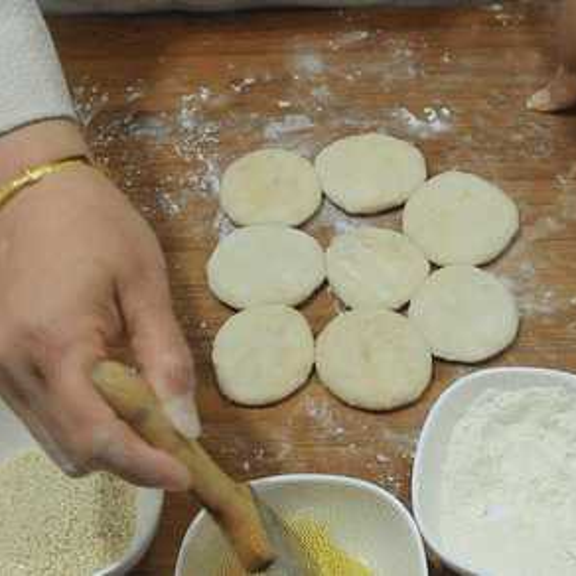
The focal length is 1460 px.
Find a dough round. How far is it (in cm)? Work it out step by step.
Position in the image: (373, 360)
Endpoints: (318, 340), (431, 379)
Size in the image = sqrt((431 - 318)**2 + (379 - 340)**2) = 120 px
True size ~ 6.7 cm
Distance from the camera = focal length * true size / size in the image = 1460 * 6.7 / 120 = 81.5 cm
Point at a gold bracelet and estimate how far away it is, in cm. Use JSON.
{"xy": [16, 190], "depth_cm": 67.6}
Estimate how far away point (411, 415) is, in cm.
81.5
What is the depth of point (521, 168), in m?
0.915
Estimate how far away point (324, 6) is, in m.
0.987
